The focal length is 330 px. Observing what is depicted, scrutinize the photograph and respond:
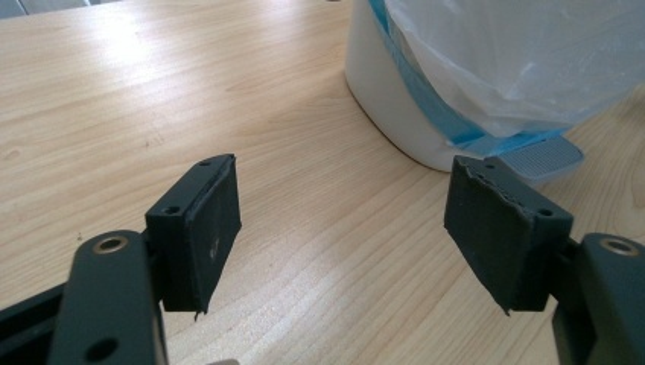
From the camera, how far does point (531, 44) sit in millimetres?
149

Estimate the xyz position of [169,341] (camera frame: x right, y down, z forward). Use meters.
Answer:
(-0.075, 0.078, 0.160)

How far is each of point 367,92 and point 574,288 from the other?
22.9 cm

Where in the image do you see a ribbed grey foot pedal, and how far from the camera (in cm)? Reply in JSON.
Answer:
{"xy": [545, 155], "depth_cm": 23.3}

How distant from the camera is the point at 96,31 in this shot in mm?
325

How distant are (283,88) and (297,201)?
0.415ft

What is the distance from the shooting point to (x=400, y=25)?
0.573 feet

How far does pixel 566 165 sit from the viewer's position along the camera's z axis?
0.229m

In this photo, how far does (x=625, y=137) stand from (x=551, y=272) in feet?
1.117

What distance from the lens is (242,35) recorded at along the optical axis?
35.1cm

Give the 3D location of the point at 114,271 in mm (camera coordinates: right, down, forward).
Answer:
(-40, 17, 63)

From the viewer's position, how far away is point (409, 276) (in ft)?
0.644

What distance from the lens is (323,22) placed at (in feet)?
1.285

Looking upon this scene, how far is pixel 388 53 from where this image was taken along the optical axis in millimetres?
229

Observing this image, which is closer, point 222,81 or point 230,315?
point 230,315

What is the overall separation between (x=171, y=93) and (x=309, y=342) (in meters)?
0.227

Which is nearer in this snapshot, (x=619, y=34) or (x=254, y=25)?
(x=619, y=34)

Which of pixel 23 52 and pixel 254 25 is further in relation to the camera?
pixel 254 25
